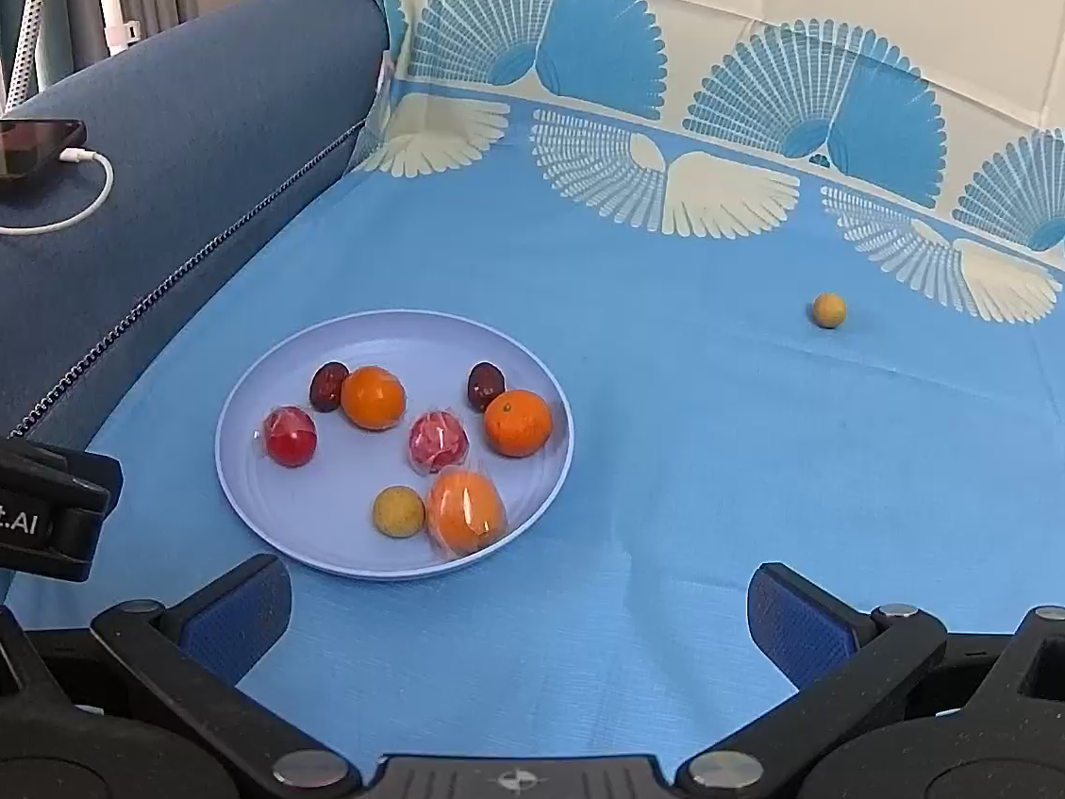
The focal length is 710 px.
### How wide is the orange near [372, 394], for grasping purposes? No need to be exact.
4 centimeters wide.

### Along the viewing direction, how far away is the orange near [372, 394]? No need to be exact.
It's about 40 centimeters away.

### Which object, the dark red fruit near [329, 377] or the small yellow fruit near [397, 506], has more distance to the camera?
The dark red fruit.

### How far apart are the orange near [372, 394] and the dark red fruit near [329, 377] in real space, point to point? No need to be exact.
Roughly 4 centimeters.

